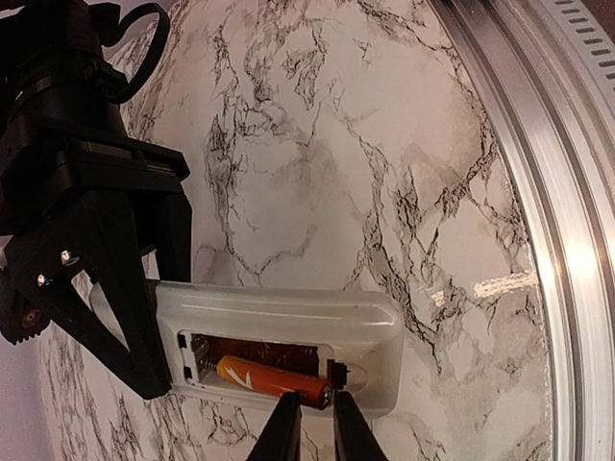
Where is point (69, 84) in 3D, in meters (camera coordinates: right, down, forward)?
(-0.102, -0.064, 0.098)

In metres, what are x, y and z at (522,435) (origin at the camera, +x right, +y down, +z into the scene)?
(0.120, 0.114, 0.136)

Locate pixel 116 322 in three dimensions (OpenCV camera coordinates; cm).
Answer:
(-7.8, 3.4, 11.0)

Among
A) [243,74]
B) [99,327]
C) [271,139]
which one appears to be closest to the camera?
[99,327]

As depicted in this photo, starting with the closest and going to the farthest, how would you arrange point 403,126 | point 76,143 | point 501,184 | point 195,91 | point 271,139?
point 76,143, point 501,184, point 403,126, point 271,139, point 195,91

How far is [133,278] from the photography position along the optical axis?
98 millimetres

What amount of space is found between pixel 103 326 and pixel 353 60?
0.240 m

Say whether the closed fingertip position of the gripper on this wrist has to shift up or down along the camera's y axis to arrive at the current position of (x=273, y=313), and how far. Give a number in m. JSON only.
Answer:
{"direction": "up", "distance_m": 0.029}

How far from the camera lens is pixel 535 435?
132mm

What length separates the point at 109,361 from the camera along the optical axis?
105 millimetres

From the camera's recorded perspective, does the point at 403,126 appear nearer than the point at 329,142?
Yes

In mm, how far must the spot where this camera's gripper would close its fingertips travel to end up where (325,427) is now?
119

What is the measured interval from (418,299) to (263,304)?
0.357ft

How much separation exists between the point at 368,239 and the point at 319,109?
0.107 m

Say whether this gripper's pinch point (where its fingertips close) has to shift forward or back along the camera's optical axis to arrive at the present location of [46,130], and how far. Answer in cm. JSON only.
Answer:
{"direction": "back", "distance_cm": 2.0}

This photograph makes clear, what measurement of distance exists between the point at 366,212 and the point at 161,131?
25.3 cm

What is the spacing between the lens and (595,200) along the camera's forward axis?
14.0 cm

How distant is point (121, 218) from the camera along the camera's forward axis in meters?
0.095

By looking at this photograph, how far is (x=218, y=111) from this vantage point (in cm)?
28.1

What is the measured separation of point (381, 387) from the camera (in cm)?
9.8

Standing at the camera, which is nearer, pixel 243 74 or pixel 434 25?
pixel 434 25

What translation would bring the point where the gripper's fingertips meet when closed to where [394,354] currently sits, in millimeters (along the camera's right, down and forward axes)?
(25, -16, 4)

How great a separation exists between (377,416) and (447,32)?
0.251 m

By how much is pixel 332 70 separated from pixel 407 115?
7.8 cm

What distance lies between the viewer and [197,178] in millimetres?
275

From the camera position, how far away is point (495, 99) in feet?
0.577

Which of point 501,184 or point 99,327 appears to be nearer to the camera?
point 99,327
